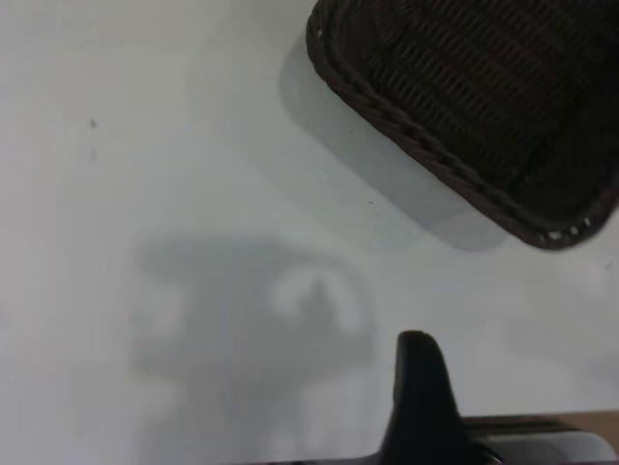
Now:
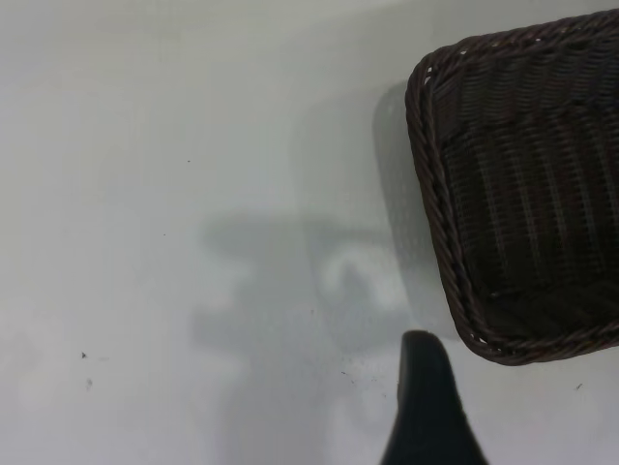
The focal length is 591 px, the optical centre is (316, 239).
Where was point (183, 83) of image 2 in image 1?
out of view
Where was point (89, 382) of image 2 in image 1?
[94, 151]
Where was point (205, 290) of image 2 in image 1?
[240, 84]
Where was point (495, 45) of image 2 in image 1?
out of view
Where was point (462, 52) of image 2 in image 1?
out of view
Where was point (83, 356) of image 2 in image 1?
[94, 122]
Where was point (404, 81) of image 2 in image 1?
out of view
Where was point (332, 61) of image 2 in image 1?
out of view
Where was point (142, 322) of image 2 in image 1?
[166, 101]
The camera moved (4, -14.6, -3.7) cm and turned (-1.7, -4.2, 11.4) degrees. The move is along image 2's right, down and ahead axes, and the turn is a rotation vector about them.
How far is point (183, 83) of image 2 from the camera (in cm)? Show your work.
Match in image 1: out of view, so can't triangulate
Depth ≈ 45.0 cm
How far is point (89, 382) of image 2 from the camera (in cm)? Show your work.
Match in image 1: (94, 151)
Lens distortion: small
With the camera's turn undone = (94, 151) rotated by (1.7, 4.2, -11.4) degrees = (127, 176)
Parallax in y = 176 - 382 = -206 px
Pixels from centre = 176 - 239 = -63 px
Depth = (focal length * move down - pixels from centre * move ahead) / parallax = (591 * (-14.6) - (-63) * (-3.7)) / (-206) = (-8628.6 - 233.1) / (-206) = -8861.7 / (-206) = 43.0 cm
